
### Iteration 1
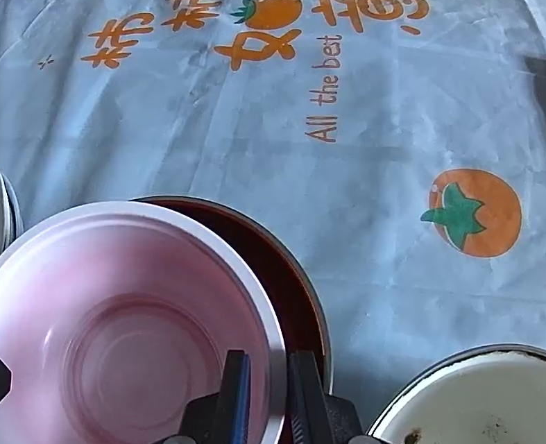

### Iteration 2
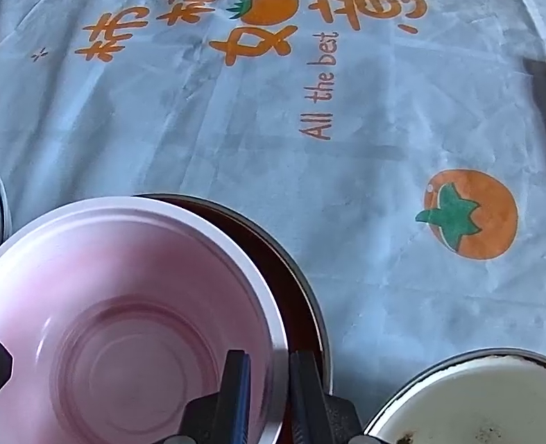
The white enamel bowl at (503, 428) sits fifteen centimetres from the camera.
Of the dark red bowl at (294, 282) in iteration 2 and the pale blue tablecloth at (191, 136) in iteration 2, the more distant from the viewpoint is the pale blue tablecloth.
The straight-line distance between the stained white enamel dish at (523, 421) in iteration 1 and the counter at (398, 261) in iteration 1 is nine centimetres.
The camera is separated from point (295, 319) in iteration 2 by thirteen centimetres.
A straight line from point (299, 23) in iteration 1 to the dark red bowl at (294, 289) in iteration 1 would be twenty-three centimetres long.
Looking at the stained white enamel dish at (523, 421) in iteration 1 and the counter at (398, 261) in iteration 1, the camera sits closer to the stained white enamel dish.
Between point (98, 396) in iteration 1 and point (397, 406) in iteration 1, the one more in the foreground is point (397, 406) in iteration 1.
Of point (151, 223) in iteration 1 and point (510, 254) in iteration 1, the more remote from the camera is point (510, 254) in iteration 1.
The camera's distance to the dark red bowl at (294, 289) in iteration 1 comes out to fourteen centimetres.
